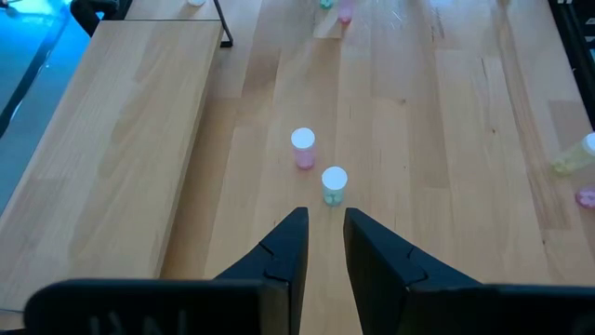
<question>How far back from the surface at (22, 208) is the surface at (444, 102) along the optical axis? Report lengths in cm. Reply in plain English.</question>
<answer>Around 7.8 cm, I think.</answer>
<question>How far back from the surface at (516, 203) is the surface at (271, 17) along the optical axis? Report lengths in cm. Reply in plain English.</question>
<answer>Around 15.6 cm, I think.</answer>
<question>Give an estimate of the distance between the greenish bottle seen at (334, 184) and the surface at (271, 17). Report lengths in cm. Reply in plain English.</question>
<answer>Close to 34.8 cm.</answer>
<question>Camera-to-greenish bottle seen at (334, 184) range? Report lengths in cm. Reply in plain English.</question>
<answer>The depth is 31.4 cm.</answer>
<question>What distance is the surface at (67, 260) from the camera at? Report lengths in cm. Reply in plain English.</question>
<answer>31.4 cm or so.</answer>
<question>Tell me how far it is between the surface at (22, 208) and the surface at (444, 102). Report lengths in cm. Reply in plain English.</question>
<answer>Around 54.1 cm.</answer>
